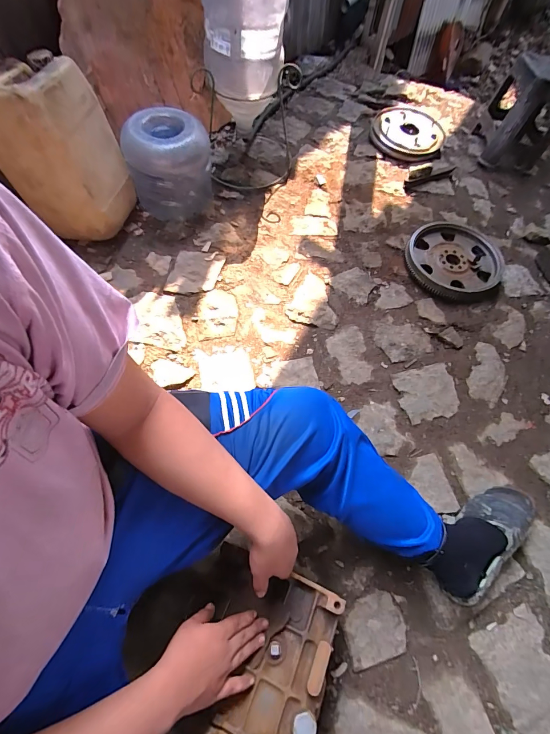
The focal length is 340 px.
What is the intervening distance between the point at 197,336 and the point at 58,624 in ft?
2.42

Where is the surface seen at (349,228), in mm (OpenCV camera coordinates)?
(267, -496, 1213)

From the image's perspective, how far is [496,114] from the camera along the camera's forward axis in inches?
55.94

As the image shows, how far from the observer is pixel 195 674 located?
43.1cm

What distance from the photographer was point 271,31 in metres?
0.89

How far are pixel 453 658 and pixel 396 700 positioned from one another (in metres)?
0.14

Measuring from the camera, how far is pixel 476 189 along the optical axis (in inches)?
52.07

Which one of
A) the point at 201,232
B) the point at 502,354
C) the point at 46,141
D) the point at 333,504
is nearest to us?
the point at 333,504

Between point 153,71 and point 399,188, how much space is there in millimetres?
938

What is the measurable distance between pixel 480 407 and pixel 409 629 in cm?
57.6

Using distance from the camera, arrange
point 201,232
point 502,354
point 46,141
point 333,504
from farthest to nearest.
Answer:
point 201,232 → point 502,354 → point 46,141 → point 333,504

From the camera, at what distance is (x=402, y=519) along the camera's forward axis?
0.61 metres

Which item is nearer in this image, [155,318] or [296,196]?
[155,318]

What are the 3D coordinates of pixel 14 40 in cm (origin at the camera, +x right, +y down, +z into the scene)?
(-62.9, -78.8, 81.6)

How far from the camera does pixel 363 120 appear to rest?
1.50m

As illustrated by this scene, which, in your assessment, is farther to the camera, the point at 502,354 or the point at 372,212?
the point at 372,212

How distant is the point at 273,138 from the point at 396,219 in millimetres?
626

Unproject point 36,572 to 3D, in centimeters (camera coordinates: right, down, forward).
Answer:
(-21.2, 18.2, 30.1)

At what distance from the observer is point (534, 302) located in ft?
3.61

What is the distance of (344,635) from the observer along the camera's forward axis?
711 millimetres

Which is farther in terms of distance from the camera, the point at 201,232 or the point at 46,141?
the point at 201,232

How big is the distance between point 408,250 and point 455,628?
1.05 meters

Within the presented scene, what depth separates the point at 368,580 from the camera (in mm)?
755
